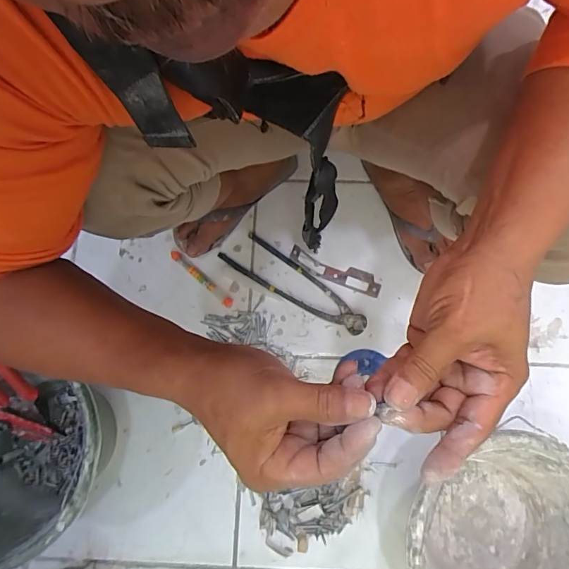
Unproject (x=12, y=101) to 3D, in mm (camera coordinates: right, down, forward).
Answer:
(-148, -100, 237)

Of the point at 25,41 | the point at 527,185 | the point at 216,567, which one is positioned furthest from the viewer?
the point at 216,567

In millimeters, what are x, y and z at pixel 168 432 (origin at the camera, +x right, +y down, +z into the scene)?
(-173, 221, 642)

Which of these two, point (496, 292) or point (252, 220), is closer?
point (496, 292)

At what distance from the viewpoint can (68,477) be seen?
0.613 m

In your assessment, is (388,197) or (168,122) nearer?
(168,122)

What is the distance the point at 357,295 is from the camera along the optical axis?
68.1 centimetres

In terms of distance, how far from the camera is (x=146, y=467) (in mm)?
629

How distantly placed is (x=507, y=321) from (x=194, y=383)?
195mm

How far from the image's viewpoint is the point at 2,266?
0.328m

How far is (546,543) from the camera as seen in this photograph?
1.815 feet

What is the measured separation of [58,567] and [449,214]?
2.273 ft

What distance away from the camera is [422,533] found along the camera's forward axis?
0.470 meters

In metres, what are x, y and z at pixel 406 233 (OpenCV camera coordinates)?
(0.195, -0.082, 0.674)

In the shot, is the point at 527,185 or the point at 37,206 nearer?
the point at 527,185

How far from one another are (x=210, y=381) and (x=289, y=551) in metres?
0.460

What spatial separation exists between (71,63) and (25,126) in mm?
45

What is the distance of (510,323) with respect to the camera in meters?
0.245

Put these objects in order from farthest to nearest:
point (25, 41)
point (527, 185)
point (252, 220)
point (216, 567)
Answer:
point (252, 220) → point (216, 567) → point (527, 185) → point (25, 41)

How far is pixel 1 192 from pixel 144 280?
0.434m

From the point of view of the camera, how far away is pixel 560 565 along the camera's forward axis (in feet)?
1.715

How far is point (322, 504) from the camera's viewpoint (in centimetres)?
60.0

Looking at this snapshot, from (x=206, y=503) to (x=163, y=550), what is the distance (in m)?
0.083
